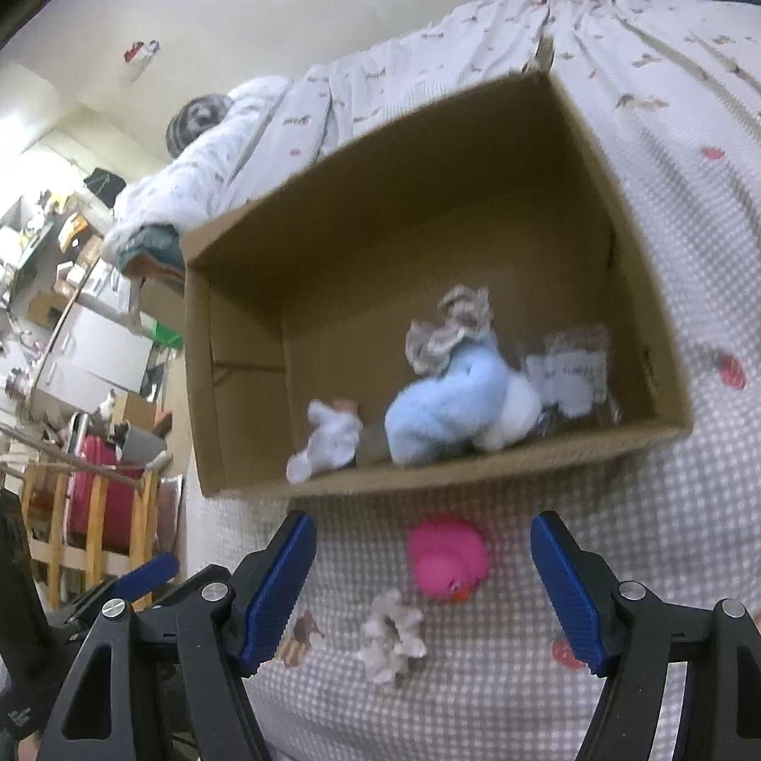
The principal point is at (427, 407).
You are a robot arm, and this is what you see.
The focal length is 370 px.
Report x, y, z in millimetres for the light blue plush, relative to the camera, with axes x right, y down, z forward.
(2, 1, 181)
